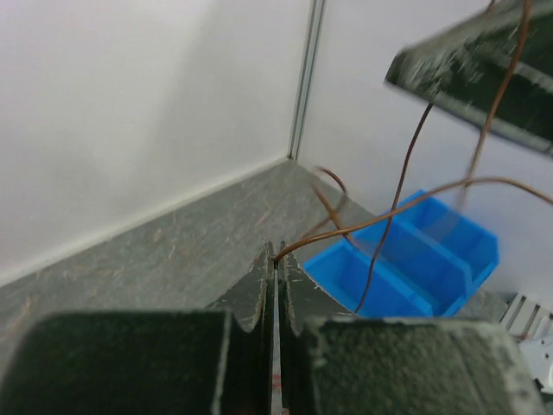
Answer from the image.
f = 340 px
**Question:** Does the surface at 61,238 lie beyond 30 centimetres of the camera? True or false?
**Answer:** True

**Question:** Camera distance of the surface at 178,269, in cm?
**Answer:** About 72.1 centimetres

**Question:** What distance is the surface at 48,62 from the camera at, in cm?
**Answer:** About 53.8 centimetres

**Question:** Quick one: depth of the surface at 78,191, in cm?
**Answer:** About 68.2 centimetres

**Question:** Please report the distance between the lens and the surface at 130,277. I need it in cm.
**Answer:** About 69.4 centimetres

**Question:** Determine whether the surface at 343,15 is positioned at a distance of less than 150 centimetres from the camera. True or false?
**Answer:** True

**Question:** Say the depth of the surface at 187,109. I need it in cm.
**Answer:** About 76.5 centimetres

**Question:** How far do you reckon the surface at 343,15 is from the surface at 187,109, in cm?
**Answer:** About 44.5 centimetres

